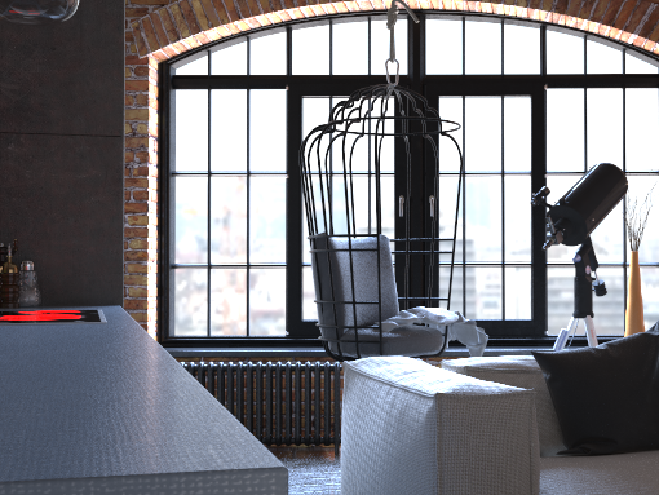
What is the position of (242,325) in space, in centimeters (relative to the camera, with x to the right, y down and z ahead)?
(-327, 294, 4403)

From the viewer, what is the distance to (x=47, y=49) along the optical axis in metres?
3.44

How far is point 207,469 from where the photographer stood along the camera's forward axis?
57 cm

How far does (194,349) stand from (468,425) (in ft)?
12.3

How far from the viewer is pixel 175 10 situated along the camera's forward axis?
20.7 feet

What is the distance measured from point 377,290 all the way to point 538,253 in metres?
1.71

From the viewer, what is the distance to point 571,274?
4307 centimetres

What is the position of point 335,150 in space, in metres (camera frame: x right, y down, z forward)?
(0.24, -3.73, 44.28)

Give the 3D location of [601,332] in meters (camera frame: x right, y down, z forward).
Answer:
(10.32, 3.25, 42.78)

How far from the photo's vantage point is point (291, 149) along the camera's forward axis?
6539 millimetres

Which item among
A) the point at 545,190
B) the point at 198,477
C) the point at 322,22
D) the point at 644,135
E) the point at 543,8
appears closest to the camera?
the point at 198,477

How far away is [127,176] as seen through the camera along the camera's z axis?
637cm

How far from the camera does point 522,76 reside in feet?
21.1

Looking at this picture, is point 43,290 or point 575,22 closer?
point 43,290

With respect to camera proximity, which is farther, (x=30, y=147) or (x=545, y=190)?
(x=545, y=190)

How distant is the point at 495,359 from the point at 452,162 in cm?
4072

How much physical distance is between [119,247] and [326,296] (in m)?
1.42

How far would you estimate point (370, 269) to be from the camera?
496cm

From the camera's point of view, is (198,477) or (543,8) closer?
(198,477)

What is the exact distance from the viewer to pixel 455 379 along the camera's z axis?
2.94 m

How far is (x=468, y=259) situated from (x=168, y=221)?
124 ft

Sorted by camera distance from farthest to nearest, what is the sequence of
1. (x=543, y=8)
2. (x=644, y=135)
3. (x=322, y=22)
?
(x=644, y=135) → (x=322, y=22) → (x=543, y=8)

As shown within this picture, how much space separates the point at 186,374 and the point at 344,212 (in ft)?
141
